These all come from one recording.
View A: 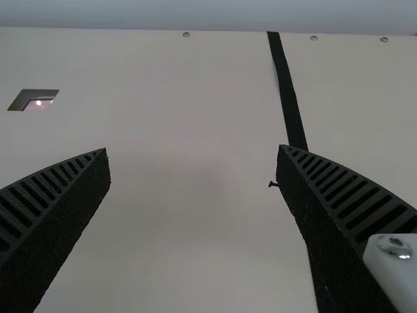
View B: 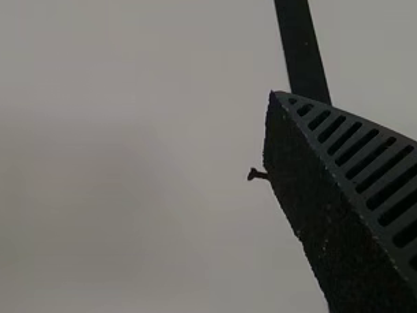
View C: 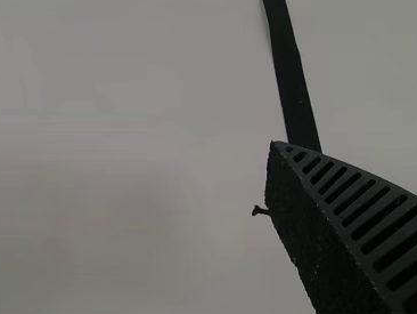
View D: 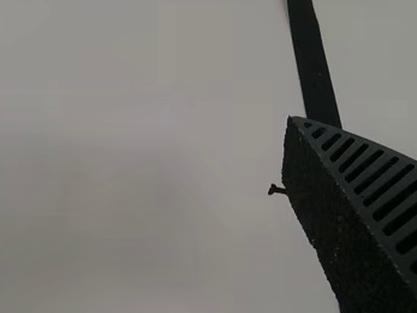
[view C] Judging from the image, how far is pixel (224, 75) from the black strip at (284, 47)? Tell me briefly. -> Approximately 70 mm.
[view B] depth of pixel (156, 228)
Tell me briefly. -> It's about 285 mm away.
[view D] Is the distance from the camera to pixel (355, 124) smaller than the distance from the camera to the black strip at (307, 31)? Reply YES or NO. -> YES
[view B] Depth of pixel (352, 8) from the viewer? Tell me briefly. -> Its depth is about 399 mm.
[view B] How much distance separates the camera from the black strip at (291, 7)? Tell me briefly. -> Approximately 391 mm.
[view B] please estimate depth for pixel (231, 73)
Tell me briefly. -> Close to 350 mm.
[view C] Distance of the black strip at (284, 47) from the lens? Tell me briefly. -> It's roughly 416 mm from the lens.
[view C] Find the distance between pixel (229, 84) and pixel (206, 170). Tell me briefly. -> It's about 92 mm.
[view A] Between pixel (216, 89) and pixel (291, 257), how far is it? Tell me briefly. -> Looks like 265 mm.
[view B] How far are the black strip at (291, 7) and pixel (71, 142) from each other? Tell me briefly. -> Best guess: 191 mm.
